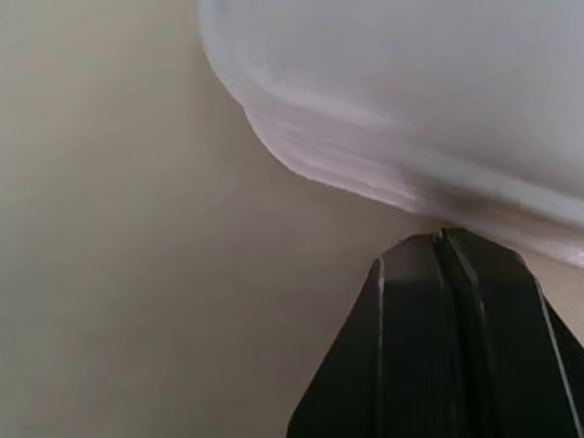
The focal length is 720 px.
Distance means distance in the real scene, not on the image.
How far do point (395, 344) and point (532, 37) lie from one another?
0.134ft

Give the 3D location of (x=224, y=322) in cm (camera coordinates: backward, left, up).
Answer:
(-10.4, 0.9, -1.5)

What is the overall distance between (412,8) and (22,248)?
6.9 cm

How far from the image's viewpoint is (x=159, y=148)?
11.0cm

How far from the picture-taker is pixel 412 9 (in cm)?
8.5

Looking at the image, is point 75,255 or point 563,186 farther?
point 75,255

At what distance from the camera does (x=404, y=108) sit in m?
0.082

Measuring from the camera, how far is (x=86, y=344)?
10.9 centimetres

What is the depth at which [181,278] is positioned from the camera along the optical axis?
10.7cm

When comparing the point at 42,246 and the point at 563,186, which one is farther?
the point at 42,246

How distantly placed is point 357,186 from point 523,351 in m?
0.039

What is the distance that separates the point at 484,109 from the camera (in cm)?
8.0

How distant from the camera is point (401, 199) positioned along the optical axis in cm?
9.3

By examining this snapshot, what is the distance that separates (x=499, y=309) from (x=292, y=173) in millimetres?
43

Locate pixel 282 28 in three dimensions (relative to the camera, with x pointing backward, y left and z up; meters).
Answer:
(-0.088, 0.001, 0.023)

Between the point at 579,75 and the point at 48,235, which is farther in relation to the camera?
the point at 48,235

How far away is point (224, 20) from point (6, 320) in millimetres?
57

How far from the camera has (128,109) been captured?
0.113 metres

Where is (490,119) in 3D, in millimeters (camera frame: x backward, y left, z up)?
(-80, -23, 11)

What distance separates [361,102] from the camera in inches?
3.29
